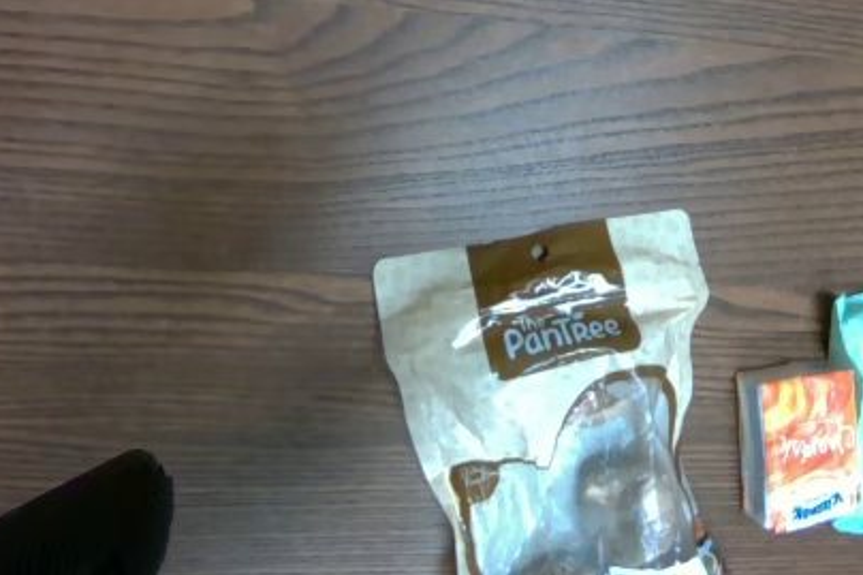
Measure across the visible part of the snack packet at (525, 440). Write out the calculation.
Actual size ≈ 12.8 cm
Edge pixels: (418, 454), (683, 420)
Apparent size = √((683 - 418)² + (454 - 420)²) = 267 px
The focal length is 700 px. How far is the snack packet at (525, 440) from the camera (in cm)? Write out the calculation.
Depth = focal length · actual size / apparent size = 700 · 12.8 / 267 = 33.6 cm
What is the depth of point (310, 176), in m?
0.309
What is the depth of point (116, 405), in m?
0.298
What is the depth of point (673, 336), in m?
0.325
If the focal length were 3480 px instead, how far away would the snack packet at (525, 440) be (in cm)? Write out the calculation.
Depth = focal length · actual size / apparent size = 3480 · 12.8 / 267 = 166.8 cm
